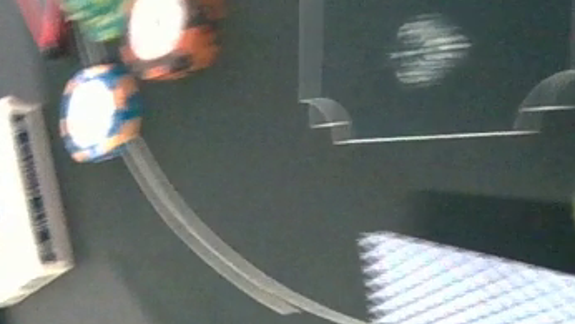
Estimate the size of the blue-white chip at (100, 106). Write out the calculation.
True span ≈ 4.0 cm
Endpoints: (100, 65), (100, 160)
Span in the image = 160 − 65 = 95 px
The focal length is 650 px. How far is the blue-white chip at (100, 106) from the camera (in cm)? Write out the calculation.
Distance from the camera = focal length × true span ÷ span in the image = 650 × 4.0 ÷ 95 = 27.4 cm
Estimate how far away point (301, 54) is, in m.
0.212
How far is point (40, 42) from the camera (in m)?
0.302
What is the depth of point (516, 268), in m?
0.161
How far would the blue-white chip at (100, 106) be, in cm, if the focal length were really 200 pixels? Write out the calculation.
Distance from the camera = focal length × true span ÷ span in the image = 200 × 4.0 ÷ 95 = 8.4 cm
